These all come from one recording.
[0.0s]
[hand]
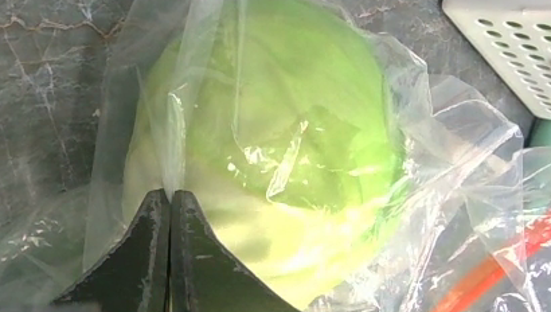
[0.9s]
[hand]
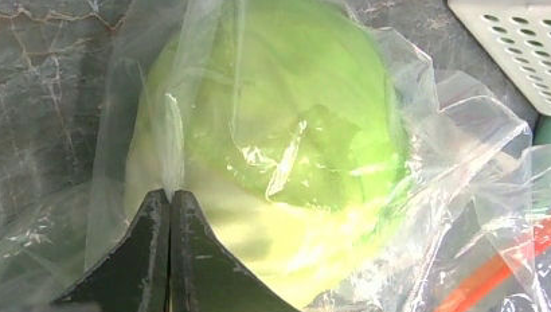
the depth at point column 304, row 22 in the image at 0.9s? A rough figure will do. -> Around 17 centimeters
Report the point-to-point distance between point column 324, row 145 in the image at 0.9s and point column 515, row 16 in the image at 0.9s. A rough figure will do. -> Around 22 centimeters
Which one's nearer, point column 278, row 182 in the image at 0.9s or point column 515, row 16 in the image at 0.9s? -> Point column 278, row 182 in the image at 0.9s
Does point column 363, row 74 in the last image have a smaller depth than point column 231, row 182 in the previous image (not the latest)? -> Nope
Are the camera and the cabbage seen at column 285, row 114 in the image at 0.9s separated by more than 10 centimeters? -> Yep
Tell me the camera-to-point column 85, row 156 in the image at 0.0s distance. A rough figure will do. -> Around 19 centimeters
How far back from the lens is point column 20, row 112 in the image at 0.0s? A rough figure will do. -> Around 17 centimeters
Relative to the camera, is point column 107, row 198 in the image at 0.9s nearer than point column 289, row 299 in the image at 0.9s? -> Nope
